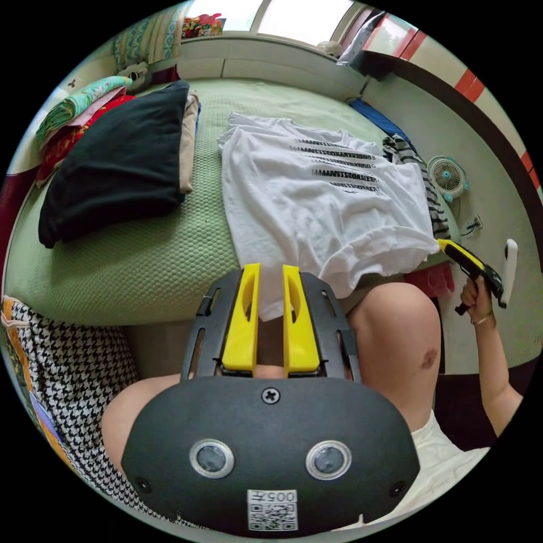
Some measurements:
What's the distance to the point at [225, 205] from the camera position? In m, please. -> 0.186 m, roughly.
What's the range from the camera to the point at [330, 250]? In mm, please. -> Around 209 mm.
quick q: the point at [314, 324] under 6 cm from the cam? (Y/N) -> N
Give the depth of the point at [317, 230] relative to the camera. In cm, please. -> I'd estimate 20.7 cm.
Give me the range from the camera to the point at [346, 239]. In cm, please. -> It's about 21.2 cm away.
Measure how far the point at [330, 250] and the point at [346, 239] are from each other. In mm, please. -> Straight line: 32 mm.
